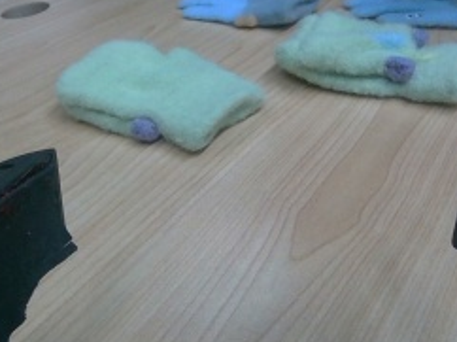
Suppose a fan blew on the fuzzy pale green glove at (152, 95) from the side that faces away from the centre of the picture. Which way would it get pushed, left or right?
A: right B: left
A
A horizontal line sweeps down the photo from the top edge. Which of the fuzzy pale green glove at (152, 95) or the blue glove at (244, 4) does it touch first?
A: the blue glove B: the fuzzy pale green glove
A
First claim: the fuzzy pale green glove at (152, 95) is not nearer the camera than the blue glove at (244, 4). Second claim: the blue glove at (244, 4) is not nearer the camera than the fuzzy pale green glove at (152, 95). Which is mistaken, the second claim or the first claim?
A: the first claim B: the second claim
A
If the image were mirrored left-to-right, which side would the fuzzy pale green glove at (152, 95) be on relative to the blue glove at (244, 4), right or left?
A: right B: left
A
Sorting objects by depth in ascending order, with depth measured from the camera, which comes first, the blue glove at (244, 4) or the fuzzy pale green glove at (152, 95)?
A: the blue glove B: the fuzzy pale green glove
B
